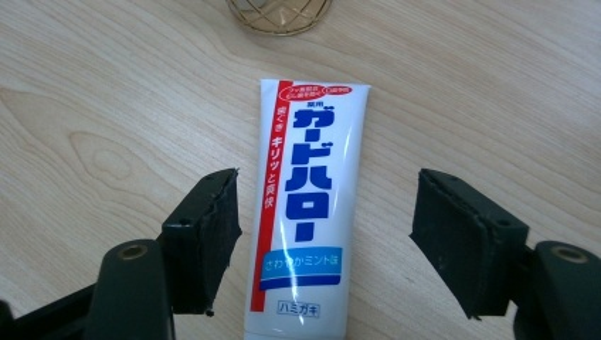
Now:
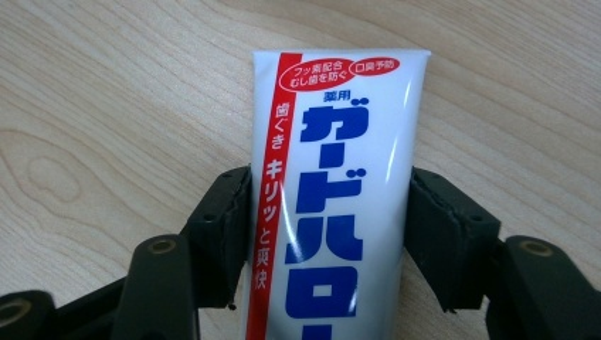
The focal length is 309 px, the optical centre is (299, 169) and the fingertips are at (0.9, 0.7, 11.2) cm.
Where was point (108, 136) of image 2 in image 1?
[153, 136]
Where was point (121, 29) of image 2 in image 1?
[164, 68]
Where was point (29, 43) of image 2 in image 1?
[99, 77]
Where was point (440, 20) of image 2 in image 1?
[373, 66]
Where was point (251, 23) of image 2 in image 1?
[253, 66]
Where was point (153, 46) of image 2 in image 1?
[186, 79]
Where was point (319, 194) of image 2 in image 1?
[305, 154]
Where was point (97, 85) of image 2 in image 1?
[146, 103]
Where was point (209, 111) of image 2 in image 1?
[225, 120]
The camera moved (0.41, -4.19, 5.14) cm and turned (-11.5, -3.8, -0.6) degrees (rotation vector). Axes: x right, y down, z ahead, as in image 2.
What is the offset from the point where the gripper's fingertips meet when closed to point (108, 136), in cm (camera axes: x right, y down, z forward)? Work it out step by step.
Match in image 1: (153, 136)
Lens distortion: small
With the camera's turn undone = (153, 136) rotated by (11.5, 3.8, 0.6) degrees = (172, 71)
Parallax in y = 71 − 136 = -65 px
Pixels from centre = 71 − 169 = -98 px
Depth = (focal length × move down − pixels from centre × move ahead) ÷ parallax = (309 × (-4.19) − (-98) × 5.14) ÷ (-65) = (-1294.71 − (-503.72)) ÷ (-65) = -790.99 ÷ (-65) = 12.2 cm
Right of the camera = (x − centre x) × depth ÷ focal length = (108 − 299) × 12.2 ÷ 309 = -7.5 cm
Down from the camera = (y − centre y) × depth ÷ focal length = (136 − 169) × 12.2 ÷ 309 = -1.3 cm
Offset = (right, down, depth) − fingertips = (-7.5, -1.3, 12.2) − (0.9, 0.7, 11.2) = (-8.4, -2.0, 1.0) cm
Between the fingers? no
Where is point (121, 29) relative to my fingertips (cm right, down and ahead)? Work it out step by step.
Match in image 1: (164, 68)
Lens distortion: small
With the camera's turn undone = (164, 68) rotated by (11.5, 3.8, 0.6) degrees = (178, -4)
Parallax in x = 178 − 121 = 57 px
Pixels from centre = 178 − 299 = -121 px
Depth = (focal length × move right − pixels from centre × move ahead) ÷ parallax = (309 × 0.41 − (-121) × 5.14) ÷ 57 = (126.69 − (-621.94)) ÷ 57 = 748.63 ÷ 57 = 13.1 cm
Right of the camera ≈ -7.7 cm
Down from the camera ≈ -6.0 cm
Offset = (right, down, depth) − fingertips = (-7.7, -6.0, 13.1) − (0.9, 0.7, 11.2) = (-8.6, -6.7, 1.9) cm
Between the fingers? no
